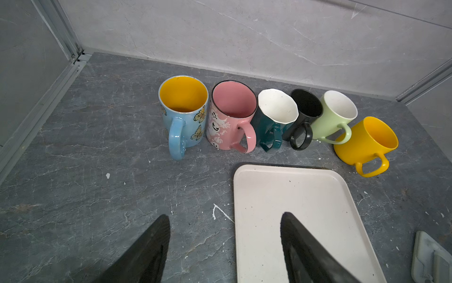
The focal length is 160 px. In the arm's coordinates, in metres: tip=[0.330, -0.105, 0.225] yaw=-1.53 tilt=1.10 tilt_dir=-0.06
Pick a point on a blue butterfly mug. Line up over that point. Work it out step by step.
Blue butterfly mug: at (183, 122)
Going straight down, the gripper lands at: (200, 246)
Error right in the image ≈ -0.047 m
Error up in the image ≈ 0.153 m
Image right, in the arm's axes = (cos(yaw), sin(yaw)) = (cos(-1.53), sin(-1.53)) = (0.041, -0.999)
Image up, in the arm's axes = (-sin(yaw), cos(yaw)) = (0.999, 0.041)
Move = error right * image right + error up * image up = -0.047 * (0.041, -0.999) + 0.153 * (0.999, 0.041) = (0.151, 0.053) m
New position = tip + move = (0.330, -0.105) + (0.151, 0.053) = (0.481, -0.052) m
Length of the move = sqrt(0.151^2 + 0.053^2) = 0.160 m
Lined up already (within 0.02 m)? 0.160 >= 0.02, so no
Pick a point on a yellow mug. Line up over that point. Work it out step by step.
Yellow mug: at (367, 144)
Going straight down, the gripper lands at: (200, 246)
Error right in the image ≈ 0.343 m
Error up in the image ≈ 0.168 m
Image right, in the arm's axes = (cos(yaw), sin(yaw)) = (cos(-1.53), sin(-1.53)) = (0.041, -0.999)
Image up, in the arm's axes = (-sin(yaw), cos(yaw)) = (0.999, 0.041)
Move = error right * image right + error up * image up = 0.343 * (0.041, -0.999) + 0.168 * (0.999, 0.041) = (0.182, -0.336) m
New position = tip + move = (0.330, -0.105) + (0.182, -0.336) = (0.512, -0.441) m
Length of the move = sqrt(0.182^2 + (-0.336)^2) = 0.382 m
Lined up already (within 0.02 m)? 0.382 >= 0.02, so no
